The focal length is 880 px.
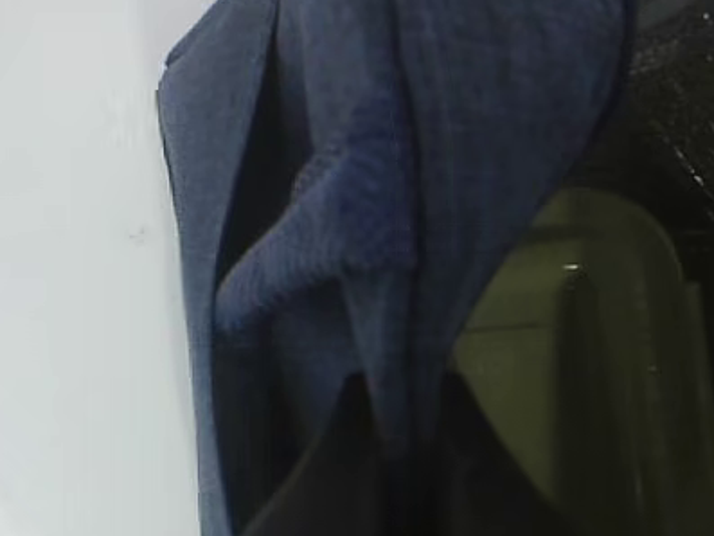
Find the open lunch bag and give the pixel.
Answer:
(409, 90)

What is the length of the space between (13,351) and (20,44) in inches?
3.94

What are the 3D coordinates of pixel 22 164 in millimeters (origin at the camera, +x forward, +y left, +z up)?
(291, 109, 34)

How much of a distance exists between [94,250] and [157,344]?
0.121 feet

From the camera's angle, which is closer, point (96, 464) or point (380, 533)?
point (380, 533)

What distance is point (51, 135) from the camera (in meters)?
0.29

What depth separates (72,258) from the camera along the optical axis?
29.3cm

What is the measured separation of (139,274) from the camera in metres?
0.30

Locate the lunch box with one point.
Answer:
(606, 362)

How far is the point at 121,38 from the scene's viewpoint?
297 mm

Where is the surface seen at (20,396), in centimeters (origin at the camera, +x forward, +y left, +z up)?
(29.0, 10.6, -4.0)

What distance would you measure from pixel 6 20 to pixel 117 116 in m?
0.05

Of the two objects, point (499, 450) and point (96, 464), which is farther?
point (96, 464)

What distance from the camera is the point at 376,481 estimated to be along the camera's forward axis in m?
0.09

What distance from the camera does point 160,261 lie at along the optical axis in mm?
296

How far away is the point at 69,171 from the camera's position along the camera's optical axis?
29.3 centimetres

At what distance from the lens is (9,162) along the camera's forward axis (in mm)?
291
